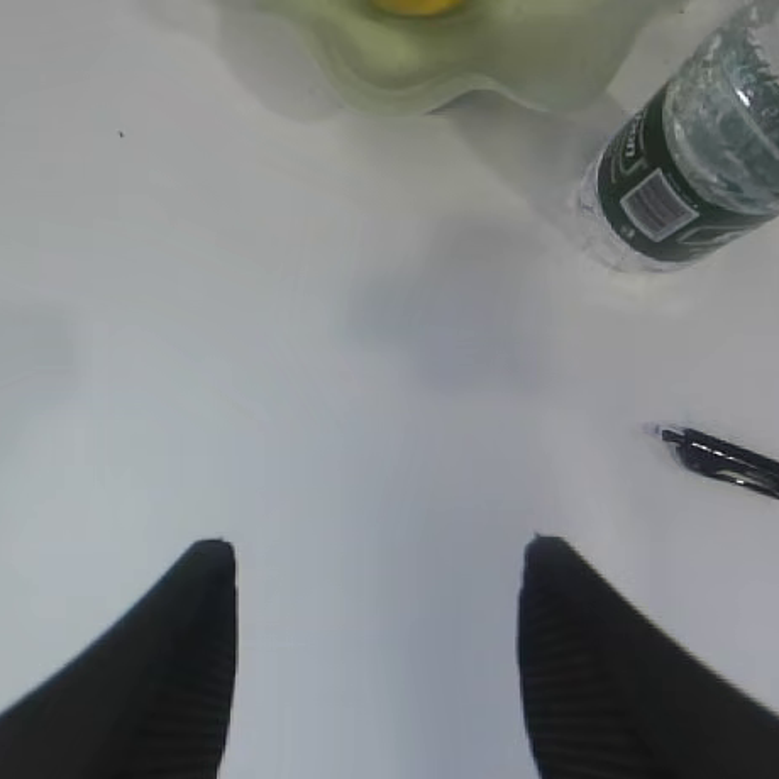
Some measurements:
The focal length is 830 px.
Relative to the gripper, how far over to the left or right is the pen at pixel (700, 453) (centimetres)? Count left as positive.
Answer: -13.2
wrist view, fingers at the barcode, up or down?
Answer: up
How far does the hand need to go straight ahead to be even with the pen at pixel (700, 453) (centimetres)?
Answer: 20.4
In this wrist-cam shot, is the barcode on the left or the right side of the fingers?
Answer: right
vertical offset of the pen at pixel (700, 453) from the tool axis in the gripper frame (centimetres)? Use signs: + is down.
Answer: 7.6
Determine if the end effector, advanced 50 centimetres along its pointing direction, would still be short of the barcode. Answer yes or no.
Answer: No
